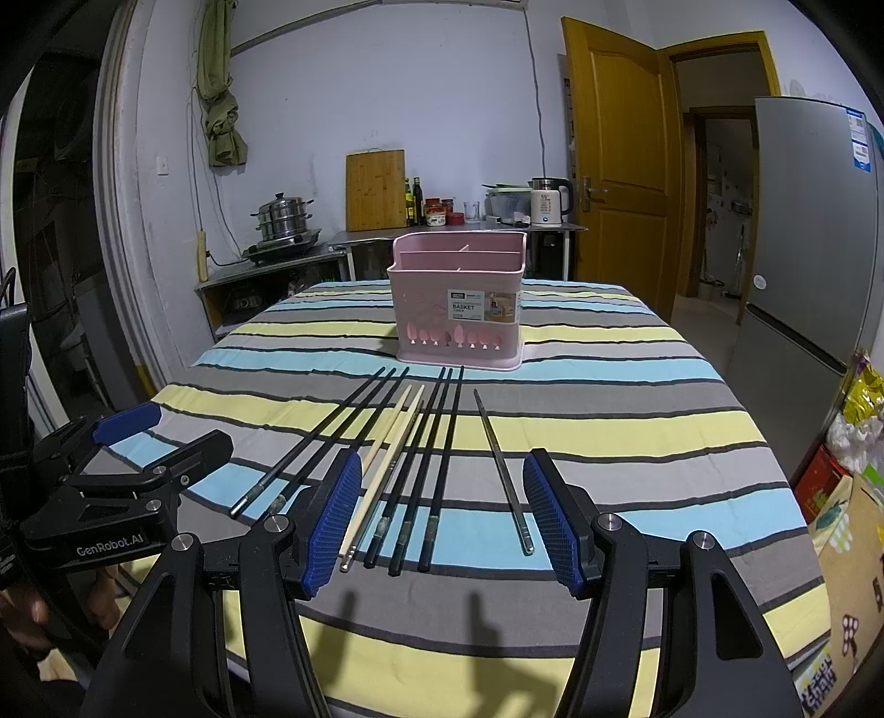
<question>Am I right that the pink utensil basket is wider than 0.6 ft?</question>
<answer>No.</answer>
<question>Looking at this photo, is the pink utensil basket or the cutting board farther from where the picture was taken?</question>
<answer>The cutting board.</answer>
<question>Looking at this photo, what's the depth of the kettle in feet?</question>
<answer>4.5 ft.</answer>
